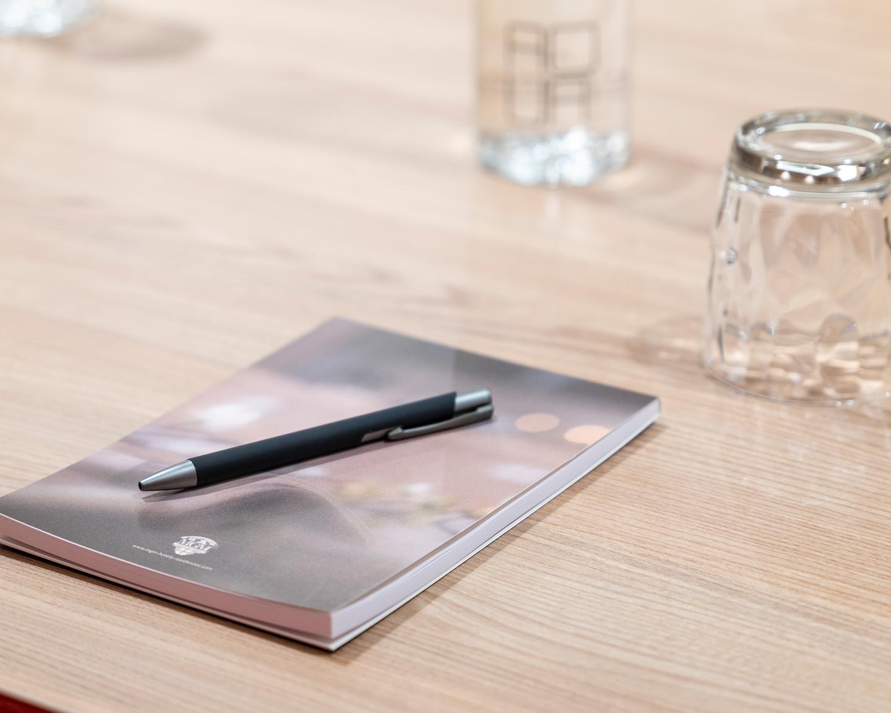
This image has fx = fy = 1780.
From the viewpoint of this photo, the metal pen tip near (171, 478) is 57.3 cm away.
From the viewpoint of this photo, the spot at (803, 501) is 59.9 cm away.
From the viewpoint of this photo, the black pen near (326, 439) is 59.5 cm away.
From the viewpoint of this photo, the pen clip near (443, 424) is 61.2 cm away.
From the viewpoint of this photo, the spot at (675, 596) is 55.3 cm away.
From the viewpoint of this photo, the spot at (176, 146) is 90.9 cm away.
